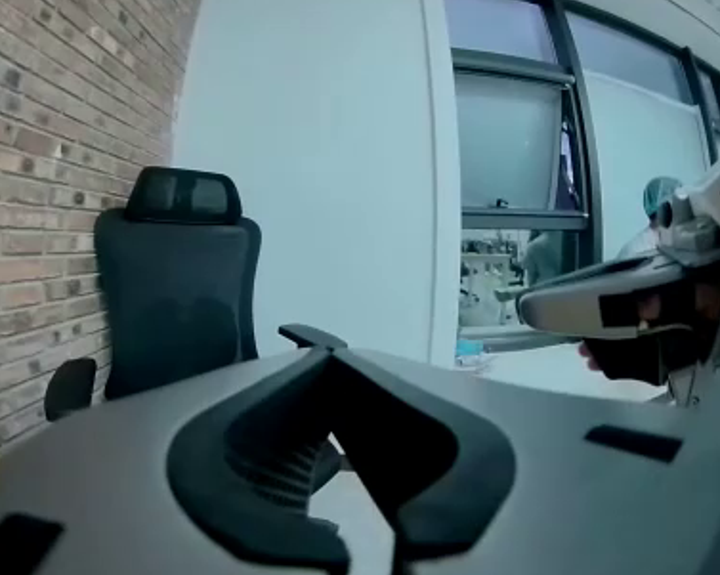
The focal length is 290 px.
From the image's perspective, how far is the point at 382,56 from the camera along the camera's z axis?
2.949ft

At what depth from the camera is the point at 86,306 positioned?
619 mm

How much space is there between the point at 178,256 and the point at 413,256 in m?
0.789

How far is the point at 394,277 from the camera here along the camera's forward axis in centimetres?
105.4

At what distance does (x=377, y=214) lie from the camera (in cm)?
100.9

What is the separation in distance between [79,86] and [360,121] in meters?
0.913

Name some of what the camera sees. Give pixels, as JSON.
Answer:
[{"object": "window", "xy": [510, 207]}]

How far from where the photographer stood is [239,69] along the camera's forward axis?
868mm

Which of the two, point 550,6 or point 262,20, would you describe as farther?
point 550,6

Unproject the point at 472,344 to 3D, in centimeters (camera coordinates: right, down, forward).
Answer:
(51.1, 27.2, 132.5)

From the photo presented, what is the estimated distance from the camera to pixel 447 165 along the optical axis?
0.994 metres

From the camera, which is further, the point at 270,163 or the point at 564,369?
the point at 564,369

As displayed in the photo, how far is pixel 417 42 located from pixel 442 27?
155mm

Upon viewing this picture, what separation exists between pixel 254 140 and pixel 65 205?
26.57 inches

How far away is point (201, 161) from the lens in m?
0.931

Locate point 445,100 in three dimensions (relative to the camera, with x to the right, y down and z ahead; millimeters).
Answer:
(357, -707, 950)

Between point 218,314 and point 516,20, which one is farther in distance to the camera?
point 516,20

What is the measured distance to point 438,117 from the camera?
960 mm
